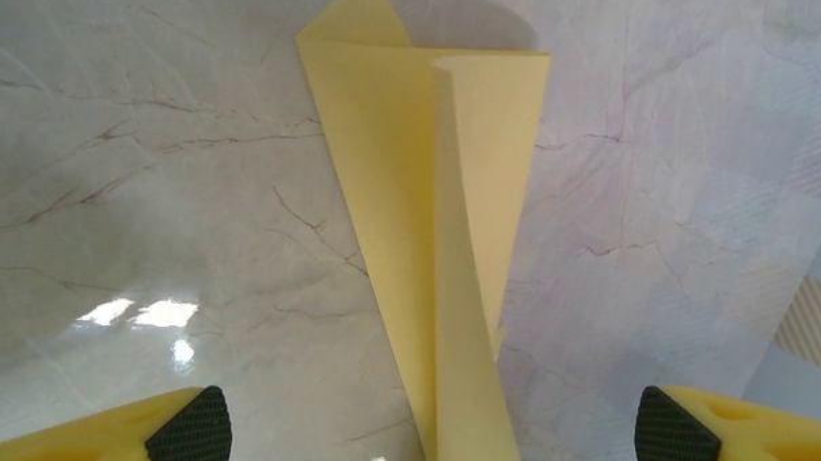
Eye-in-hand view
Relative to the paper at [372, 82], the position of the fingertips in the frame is lower.
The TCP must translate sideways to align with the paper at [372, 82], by 13mm to the left.
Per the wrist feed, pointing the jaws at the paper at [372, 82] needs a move up.
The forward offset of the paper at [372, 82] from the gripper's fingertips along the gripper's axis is 56mm.
